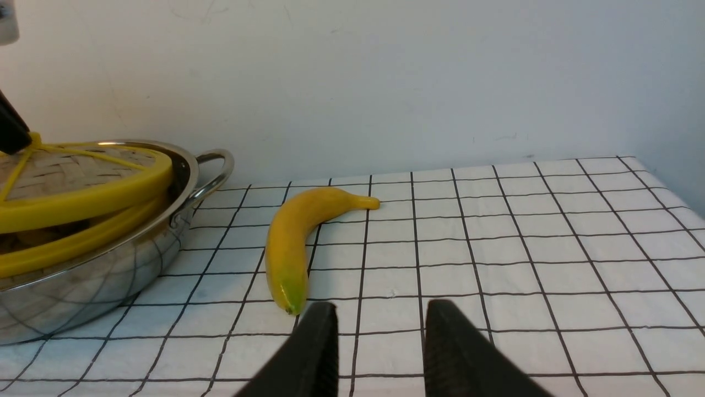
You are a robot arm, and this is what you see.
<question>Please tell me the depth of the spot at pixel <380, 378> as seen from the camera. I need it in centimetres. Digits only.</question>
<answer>30.2</answer>
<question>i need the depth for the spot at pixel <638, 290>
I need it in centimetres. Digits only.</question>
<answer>34.7</answer>
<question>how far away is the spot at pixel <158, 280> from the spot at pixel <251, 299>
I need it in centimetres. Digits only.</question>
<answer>9.3</answer>
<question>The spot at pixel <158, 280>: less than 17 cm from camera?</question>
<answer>nope</answer>
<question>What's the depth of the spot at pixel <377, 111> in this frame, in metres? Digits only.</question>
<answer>0.525</answer>
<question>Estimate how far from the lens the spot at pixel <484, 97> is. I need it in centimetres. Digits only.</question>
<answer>51.0</answer>
